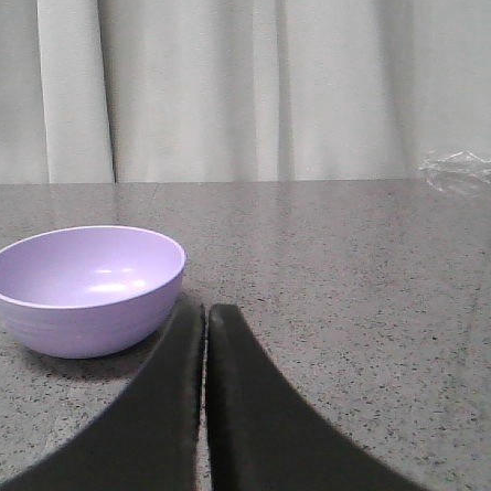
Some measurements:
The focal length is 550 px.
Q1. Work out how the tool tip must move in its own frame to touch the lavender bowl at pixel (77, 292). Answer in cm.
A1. left by 9.4 cm, then down by 13.4 cm, then forward by 26.3 cm

